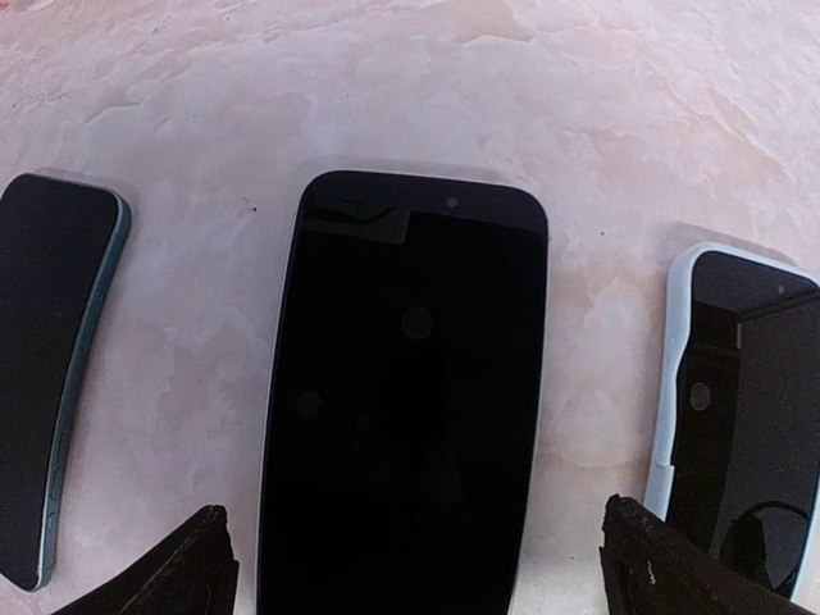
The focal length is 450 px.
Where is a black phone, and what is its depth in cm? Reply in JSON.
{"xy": [402, 417], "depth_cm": 11.2}
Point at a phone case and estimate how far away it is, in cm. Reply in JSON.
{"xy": [679, 282], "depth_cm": 11.9}
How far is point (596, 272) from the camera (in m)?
0.129
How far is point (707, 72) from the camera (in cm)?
14.8
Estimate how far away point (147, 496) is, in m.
0.114
